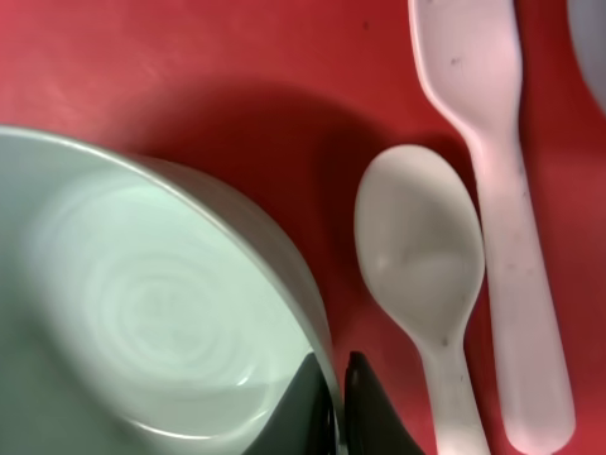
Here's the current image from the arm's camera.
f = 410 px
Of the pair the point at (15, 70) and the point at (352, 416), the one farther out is the point at (15, 70).
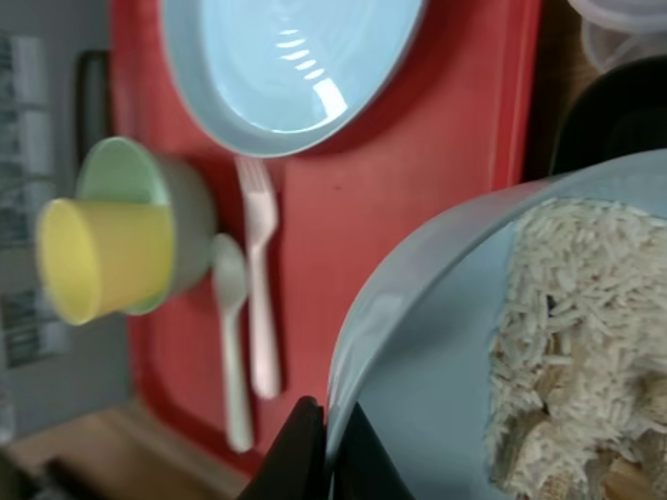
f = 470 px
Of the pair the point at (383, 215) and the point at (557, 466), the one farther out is the point at (383, 215).
